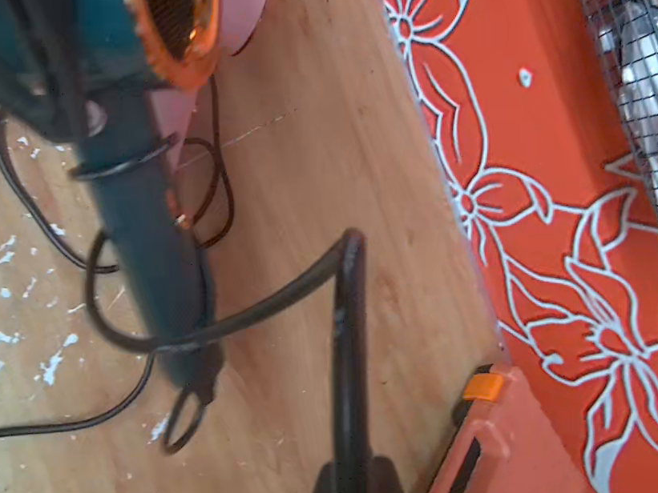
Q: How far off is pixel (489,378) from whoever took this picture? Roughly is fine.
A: 0.62 m.
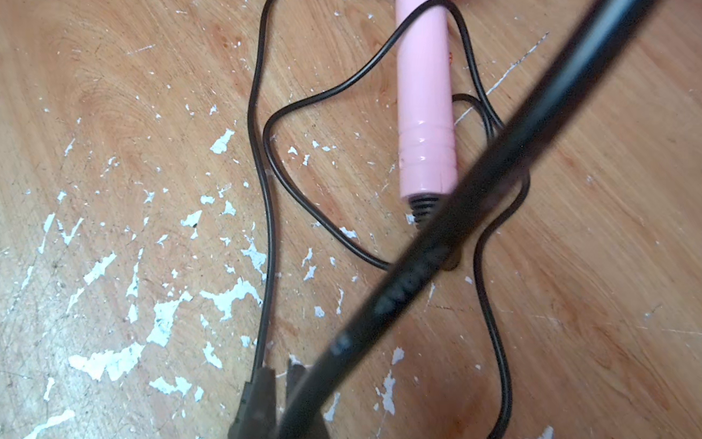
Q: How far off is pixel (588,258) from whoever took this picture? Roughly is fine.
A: 0.29 m.
